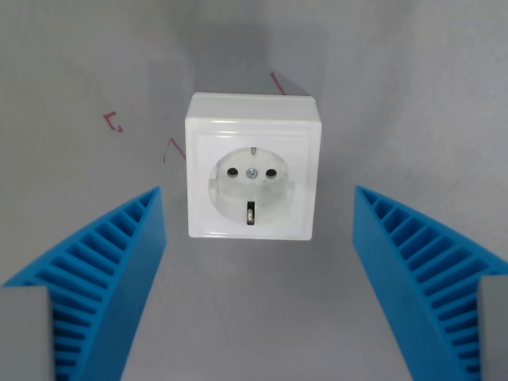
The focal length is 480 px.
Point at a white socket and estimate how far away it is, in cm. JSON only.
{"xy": [252, 144], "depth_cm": 21.3}
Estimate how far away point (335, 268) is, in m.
0.302
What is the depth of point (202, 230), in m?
0.232
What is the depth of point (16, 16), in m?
0.234
